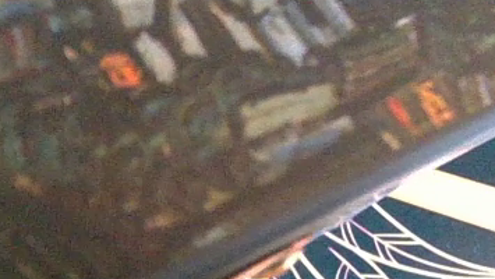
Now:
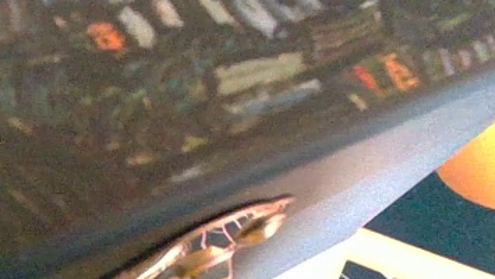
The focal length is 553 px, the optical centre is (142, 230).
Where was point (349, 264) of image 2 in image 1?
hidden
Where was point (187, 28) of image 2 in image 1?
moved
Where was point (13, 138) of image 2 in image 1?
moved
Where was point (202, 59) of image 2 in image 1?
moved
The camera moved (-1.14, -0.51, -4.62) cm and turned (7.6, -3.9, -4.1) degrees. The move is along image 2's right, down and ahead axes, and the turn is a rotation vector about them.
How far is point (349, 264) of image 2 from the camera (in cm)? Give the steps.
Match in image 1: hidden, so can't triangulate
Depth ≈ 66.9 cm
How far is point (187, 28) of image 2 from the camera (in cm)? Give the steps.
Match in image 1: it moved, so can't triangulate
Depth ≈ 5.9 cm
